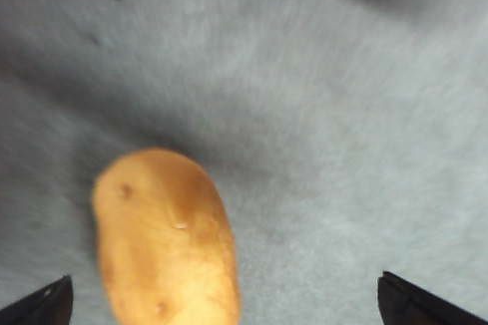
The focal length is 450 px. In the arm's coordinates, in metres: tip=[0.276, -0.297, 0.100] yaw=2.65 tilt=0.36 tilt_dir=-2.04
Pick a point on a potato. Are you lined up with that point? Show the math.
Potato: at (168, 256)
Where the gripper would land: (228, 263)
Gap right in the picture ≈ -0.024 m
Gap up in the picture ≈ 0.004 m
Picture right, in the arm's axes = (cos(yaw), sin(yaw)) = (cos(2.65), sin(2.65)) = (-0.882, 0.472)
Picture up, in the arm's axes = (-sin(yaw), cos(yaw)) = (-0.472, -0.882)
Move = gap right × picture right + gap up × picture up = -0.024 × (-0.882, 0.472) + 0.004 × (-0.472, -0.882) = (0.019, -0.015) m
Target = tip + move = (0.276, -0.297) + (0.019, -0.015) = (0.295, -0.312) m
Distance to move = √(0.019² + (-0.015)²) = 0.024 m
Lined up (within 0.02 m)? 0.024 ≥ 0.02, so no
